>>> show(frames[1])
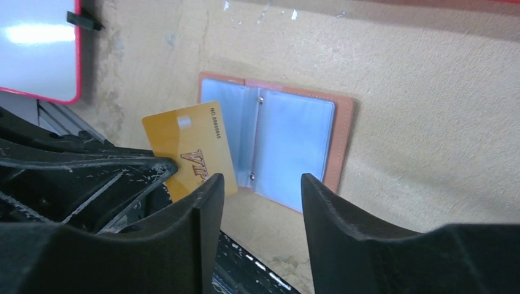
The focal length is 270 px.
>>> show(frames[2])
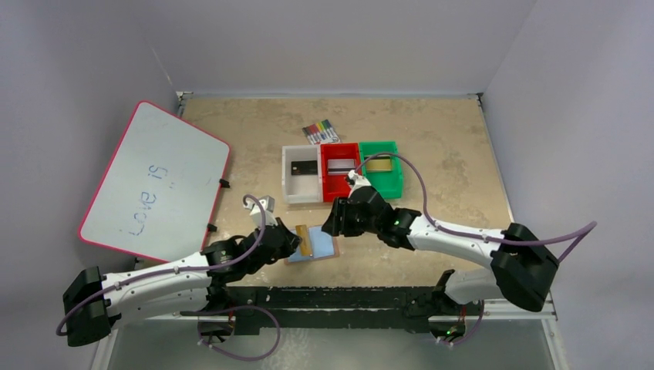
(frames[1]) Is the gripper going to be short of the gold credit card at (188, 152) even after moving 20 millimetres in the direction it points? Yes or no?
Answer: yes
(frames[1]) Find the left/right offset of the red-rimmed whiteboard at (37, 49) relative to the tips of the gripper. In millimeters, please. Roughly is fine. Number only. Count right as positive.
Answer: -308
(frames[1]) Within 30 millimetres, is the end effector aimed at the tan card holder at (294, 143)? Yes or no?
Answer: no
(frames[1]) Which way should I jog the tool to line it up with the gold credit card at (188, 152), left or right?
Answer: left
